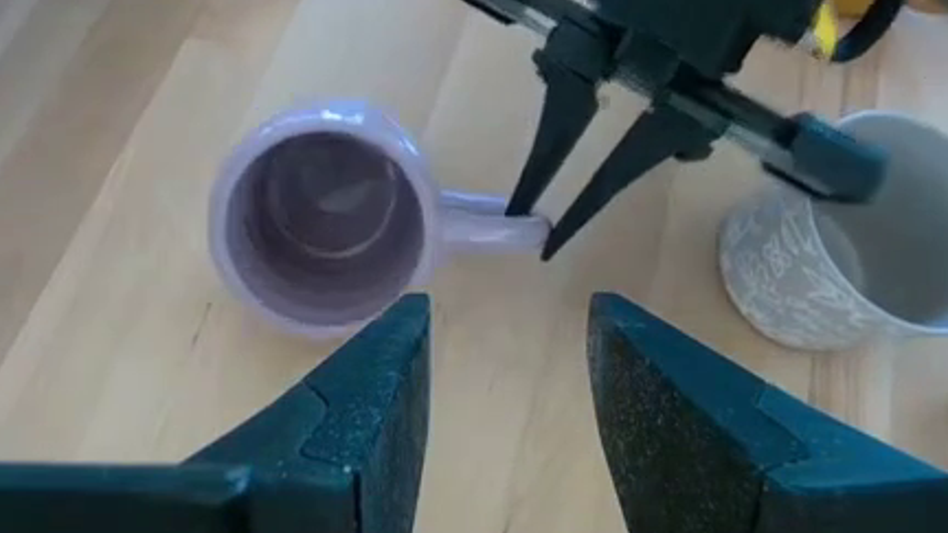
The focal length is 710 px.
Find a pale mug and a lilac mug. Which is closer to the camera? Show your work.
Pale mug: at (900, 266), depth: about 36.2 cm
Lilac mug: at (339, 224), depth: about 31.6 cm
Comparison: 31.6 < 36.2
Closer to the camera: lilac mug
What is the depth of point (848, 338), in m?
0.33
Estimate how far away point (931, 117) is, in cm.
45.3
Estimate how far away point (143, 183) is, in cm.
36.0
